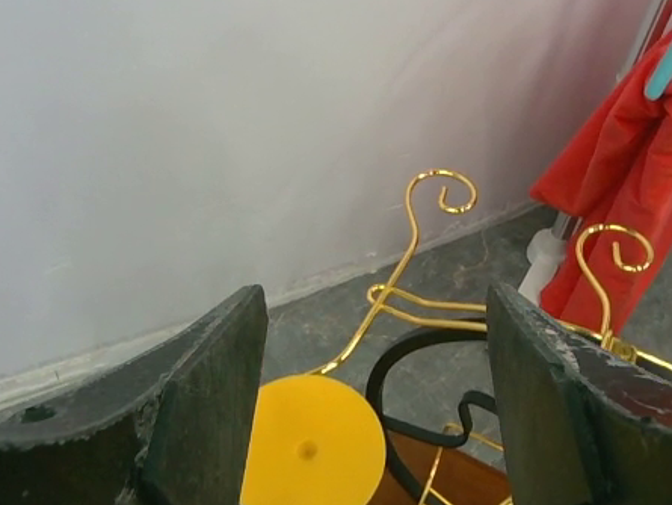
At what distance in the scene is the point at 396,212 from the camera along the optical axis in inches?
25.70

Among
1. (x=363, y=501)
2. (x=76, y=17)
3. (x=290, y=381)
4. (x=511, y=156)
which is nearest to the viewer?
(x=363, y=501)

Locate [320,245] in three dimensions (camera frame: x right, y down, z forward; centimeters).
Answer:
(-1.5, -0.8, 63.5)

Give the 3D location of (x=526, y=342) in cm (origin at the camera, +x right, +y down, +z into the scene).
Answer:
(3.3, 1.6, 10.2)

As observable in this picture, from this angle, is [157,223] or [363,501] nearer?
[363,501]

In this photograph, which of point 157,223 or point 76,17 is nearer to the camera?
point 76,17

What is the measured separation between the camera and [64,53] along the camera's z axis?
0.385m

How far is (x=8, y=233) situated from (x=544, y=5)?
0.507 meters

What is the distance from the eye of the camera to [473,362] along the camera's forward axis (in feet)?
2.048

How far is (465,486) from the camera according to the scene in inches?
20.54

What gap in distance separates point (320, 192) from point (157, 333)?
0.220 m

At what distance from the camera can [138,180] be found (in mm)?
479

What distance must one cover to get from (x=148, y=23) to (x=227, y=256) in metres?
0.247

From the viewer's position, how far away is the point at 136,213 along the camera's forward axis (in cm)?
50.2

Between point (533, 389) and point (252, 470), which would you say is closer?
point (533, 389)

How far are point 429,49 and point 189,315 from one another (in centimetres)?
35.5

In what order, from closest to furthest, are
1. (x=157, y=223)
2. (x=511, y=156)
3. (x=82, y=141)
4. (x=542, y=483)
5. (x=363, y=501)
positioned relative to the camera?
1. (x=542, y=483)
2. (x=363, y=501)
3. (x=82, y=141)
4. (x=157, y=223)
5. (x=511, y=156)

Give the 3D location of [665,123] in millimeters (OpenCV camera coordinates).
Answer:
(227, -89, 383)

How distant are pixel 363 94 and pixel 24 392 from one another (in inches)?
16.45

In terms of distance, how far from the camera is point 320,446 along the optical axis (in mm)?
287

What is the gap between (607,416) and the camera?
68 mm

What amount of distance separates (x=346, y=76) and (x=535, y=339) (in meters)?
0.427

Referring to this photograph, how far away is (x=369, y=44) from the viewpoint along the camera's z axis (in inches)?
18.94
